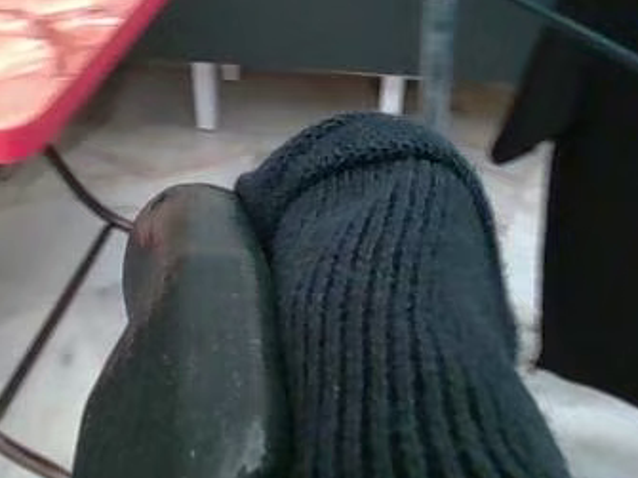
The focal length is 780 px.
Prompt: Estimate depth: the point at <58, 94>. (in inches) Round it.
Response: About 14 inches.

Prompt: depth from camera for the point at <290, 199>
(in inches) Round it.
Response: About 3 inches.

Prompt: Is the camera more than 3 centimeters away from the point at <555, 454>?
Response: Yes

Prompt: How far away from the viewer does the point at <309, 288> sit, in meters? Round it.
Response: Somewhere near 0.07 meters.

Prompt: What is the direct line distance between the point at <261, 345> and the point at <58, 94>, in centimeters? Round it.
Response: Somewhere around 34 centimeters.

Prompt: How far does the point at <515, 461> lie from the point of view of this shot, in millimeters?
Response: I'd estimate 71 millimeters.

